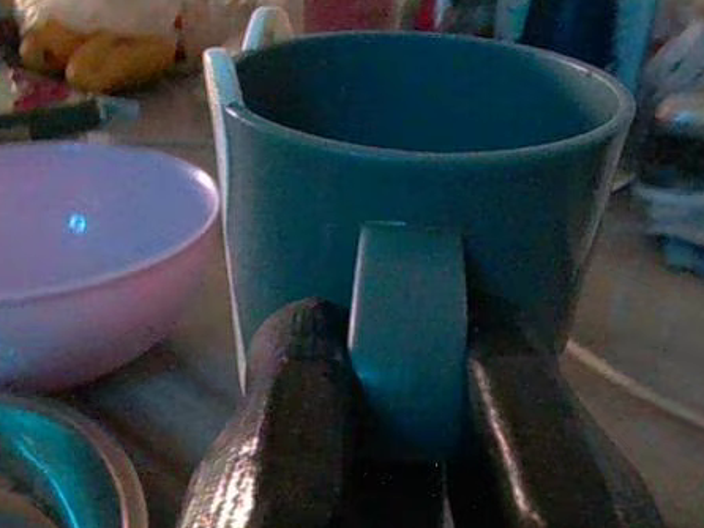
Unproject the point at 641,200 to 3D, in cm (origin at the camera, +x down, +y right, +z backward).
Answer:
(-3.9, 17.7, -39.2)

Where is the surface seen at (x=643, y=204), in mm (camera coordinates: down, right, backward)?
(-37, 179, -395)

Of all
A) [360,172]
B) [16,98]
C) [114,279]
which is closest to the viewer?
[360,172]

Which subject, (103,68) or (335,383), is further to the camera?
(103,68)

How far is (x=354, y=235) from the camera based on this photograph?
91 mm

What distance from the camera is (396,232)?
8.6cm

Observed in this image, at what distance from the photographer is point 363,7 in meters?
0.522

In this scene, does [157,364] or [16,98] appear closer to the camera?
[157,364]

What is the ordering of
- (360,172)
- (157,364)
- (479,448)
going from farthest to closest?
1. (157,364)
2. (360,172)
3. (479,448)

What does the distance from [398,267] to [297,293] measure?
0.084ft

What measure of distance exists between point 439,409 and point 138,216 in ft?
0.743

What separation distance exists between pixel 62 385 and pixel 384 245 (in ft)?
0.566

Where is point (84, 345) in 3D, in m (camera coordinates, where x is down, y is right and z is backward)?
(0.026, -0.084, -0.199)

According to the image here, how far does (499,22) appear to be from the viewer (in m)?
0.551

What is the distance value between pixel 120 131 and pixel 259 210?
47.2cm

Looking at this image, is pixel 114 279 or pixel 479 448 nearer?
pixel 479 448

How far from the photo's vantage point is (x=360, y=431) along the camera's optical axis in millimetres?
71

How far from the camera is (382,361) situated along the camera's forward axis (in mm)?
71

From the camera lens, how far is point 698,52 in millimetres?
419

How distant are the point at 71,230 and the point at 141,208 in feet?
0.108

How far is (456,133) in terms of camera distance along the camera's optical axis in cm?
15.9

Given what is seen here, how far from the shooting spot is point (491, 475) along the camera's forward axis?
0.060 m
